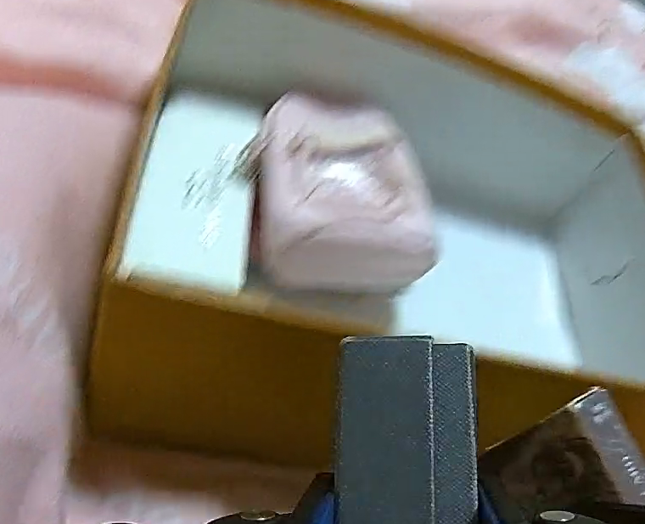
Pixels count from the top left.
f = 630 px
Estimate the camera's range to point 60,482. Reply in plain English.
Point 60,482 sits 7.3 in from the camera.
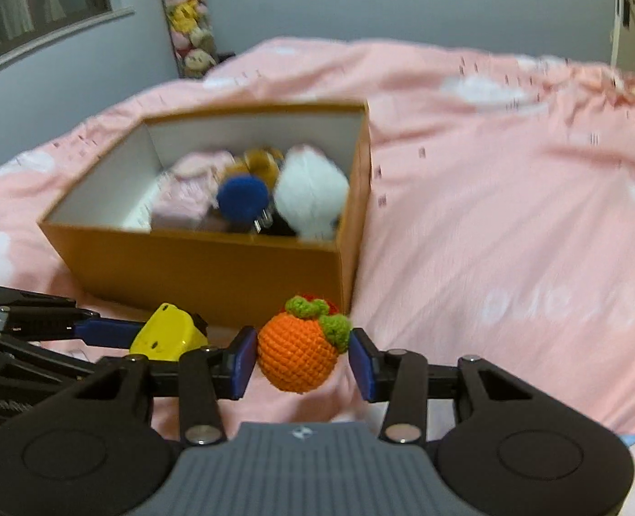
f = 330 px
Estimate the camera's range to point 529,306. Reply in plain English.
Point 529,306 sits 5.4 in from the camera.
